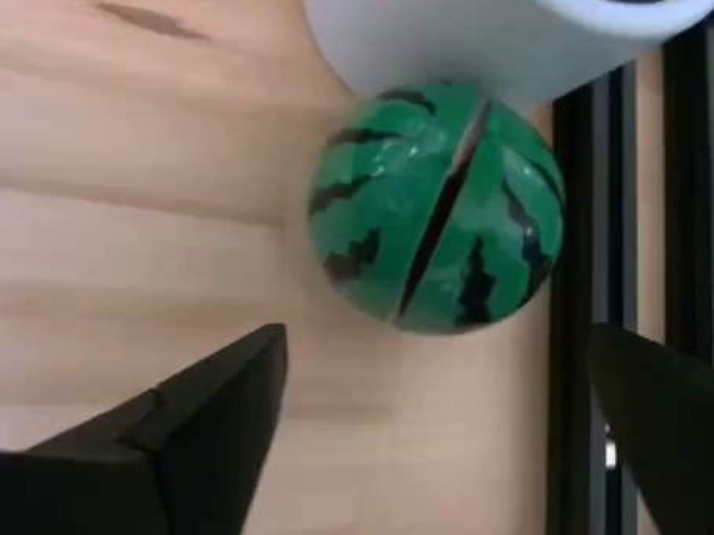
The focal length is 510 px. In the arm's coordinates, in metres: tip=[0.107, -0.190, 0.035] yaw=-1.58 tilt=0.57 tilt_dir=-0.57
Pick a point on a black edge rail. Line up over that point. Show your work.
Black edge rail: pixel (590, 286)
Going straight down, the gripper lands at: (425, 341)
Gap right in the image ≈ 0.064 m
Gap up in the image ≈ 0.016 m
Image right, in the arm's axes = (cos(yaw), sin(yaw)) = (cos(-1.58), sin(-1.58)) = (-0.009, -1.000)
Image up, in the arm's axes = (-sin(yaw), cos(yaw)) = (1.000, -0.009)
Move = gap right · image right + gap up · image up = 0.064 · (-0.009, -1.000) + 0.016 · (1.000, -0.009) = (0.015, -0.064) m
Target = tip + move = (0.107, -0.190) + (0.015, -0.064) = (0.122, -0.254) m
Distance to move = √(0.015² + (-0.064)²) = 0.066 m
Lined up to begin with (within 0.02 m)? 0.066 ≥ 0.02, so no
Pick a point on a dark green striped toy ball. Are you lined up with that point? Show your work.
Dark green striped toy ball: pixel (433, 206)
Going straight down, the gripper lands at: (425, 341)
Gap right in the image ≈ -0.005 m
Gap up in the image ≈ 0.028 m
Image right, in the arm's axes = (cos(yaw), sin(yaw)) = (cos(-1.58), sin(-1.58)) = (-0.009, -1.000)
Image up, in the arm's axes = (-sin(yaw), cos(yaw)) = (1.000, -0.009)
Move = gap right · image right + gap up · image up = -0.005 · (-0.009, -1.000) + 0.028 · (1.000, -0.009) = (0.028, 0.005) m
Target = tip + move = (0.107, -0.190) + (0.028, 0.005) = (0.135, -0.185) m
Distance to move = √(0.028² + 0.005²) = 0.028 m
Lined up (within 0.02 m)? 0.028 ≥ 0.02, so no
